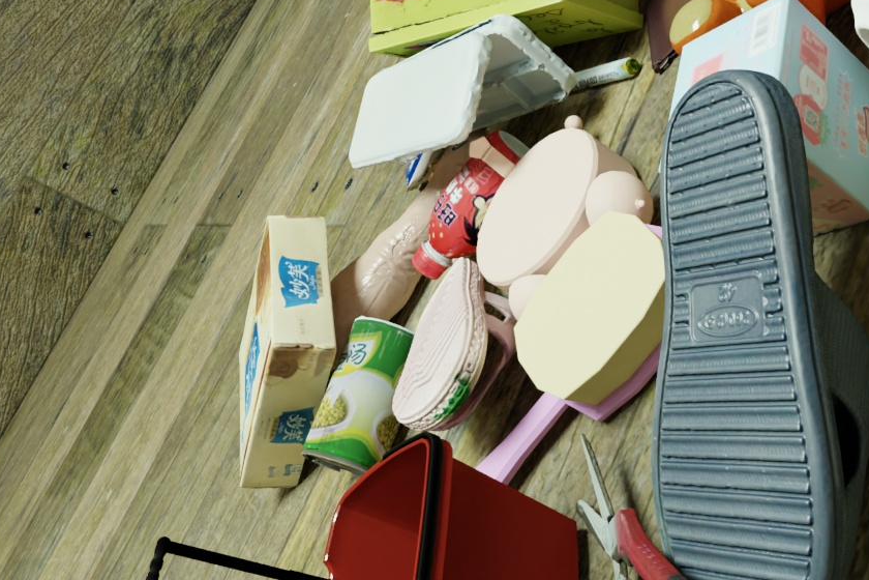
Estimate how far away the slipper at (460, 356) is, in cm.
70.3
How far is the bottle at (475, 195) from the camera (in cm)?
81.0
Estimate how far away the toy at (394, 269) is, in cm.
91.0
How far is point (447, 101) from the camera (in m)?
0.76
